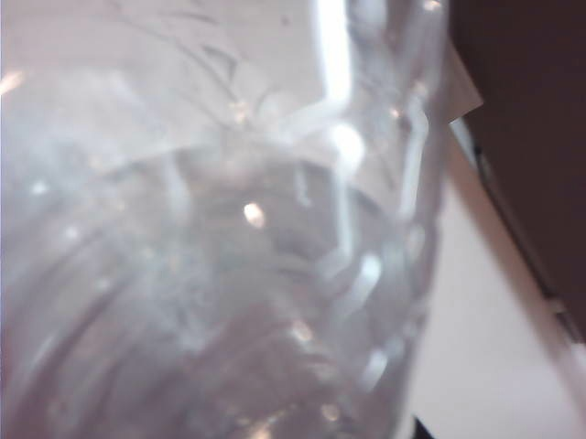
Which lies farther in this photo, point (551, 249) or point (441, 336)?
point (551, 249)

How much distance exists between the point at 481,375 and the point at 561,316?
0.344 metres

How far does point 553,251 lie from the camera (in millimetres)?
548

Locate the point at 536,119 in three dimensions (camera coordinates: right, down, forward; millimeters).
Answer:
(270, -113, 476)

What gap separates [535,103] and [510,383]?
301mm

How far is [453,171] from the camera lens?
50.3 cm

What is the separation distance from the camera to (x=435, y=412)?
10.83 inches

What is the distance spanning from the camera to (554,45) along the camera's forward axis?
1.416 ft

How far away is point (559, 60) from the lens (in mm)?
436

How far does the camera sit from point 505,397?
0.376 m

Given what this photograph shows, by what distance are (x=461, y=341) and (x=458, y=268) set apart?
0.079m

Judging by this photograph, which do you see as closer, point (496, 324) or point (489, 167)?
point (496, 324)

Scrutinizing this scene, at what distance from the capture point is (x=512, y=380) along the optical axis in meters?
0.403

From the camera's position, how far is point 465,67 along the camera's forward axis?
0.478 metres

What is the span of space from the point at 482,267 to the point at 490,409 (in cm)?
16.1

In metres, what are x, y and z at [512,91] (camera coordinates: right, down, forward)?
(0.241, -0.144, 0.472)

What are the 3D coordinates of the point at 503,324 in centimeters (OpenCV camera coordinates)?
(21.7, 11.2, 44.3)

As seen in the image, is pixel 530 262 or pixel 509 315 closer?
pixel 509 315

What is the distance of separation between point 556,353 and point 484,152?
0.961 feet

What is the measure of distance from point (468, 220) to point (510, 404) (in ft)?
0.635

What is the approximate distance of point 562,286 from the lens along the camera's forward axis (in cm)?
56.9

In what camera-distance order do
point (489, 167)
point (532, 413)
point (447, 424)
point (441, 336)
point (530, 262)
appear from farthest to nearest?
point (530, 262), point (489, 167), point (532, 413), point (441, 336), point (447, 424)

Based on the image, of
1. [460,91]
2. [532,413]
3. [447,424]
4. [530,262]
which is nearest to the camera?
[447,424]
